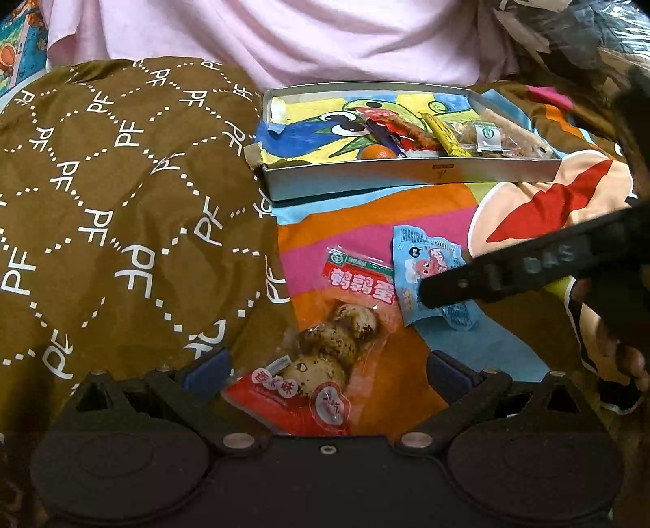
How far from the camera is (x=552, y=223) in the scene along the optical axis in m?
0.269

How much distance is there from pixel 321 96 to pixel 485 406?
0.480 m

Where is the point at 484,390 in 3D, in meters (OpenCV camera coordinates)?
(0.045, 0.032, 0.076)

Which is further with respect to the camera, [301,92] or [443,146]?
[301,92]

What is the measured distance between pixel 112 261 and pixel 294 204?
177 mm

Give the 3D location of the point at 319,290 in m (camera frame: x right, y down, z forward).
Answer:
(-0.006, 0.007, 0.208)

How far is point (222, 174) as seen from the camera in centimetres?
22.3

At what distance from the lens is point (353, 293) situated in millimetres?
208

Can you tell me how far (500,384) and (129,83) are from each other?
40.5 centimetres

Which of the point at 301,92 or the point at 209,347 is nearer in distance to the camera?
the point at 209,347

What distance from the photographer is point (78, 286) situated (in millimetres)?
145

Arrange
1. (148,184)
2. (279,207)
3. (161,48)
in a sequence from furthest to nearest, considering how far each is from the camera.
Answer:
(161,48) > (279,207) > (148,184)

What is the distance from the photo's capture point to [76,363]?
11.7 centimetres

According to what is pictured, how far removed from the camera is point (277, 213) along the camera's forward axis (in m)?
0.277

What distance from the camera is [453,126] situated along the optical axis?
308 millimetres

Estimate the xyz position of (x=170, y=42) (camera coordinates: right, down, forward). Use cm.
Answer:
(-25.6, -38.4, 32.5)

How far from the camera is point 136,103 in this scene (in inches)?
8.81

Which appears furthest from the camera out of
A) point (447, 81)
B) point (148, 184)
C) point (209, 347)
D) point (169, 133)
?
point (447, 81)

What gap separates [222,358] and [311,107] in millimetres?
412

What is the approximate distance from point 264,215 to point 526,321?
0.234 meters

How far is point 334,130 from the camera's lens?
0.359m

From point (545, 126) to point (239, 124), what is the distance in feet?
1.489

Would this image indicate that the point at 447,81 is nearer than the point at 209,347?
No
